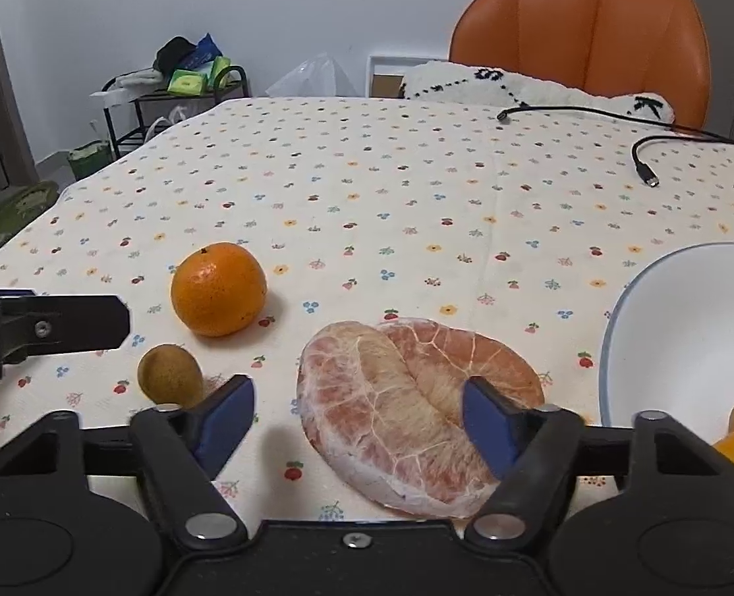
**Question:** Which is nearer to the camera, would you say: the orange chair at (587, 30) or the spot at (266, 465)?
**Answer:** the spot at (266, 465)

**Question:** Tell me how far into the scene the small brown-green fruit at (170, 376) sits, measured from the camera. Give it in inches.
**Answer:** 6.8 in

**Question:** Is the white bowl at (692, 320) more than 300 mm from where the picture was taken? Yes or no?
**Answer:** no

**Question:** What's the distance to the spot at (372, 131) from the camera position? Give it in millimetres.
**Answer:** 406 mm

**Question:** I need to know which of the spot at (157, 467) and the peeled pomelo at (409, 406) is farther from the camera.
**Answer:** the peeled pomelo at (409, 406)

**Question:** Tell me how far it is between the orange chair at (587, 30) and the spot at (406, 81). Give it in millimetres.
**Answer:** 350 mm

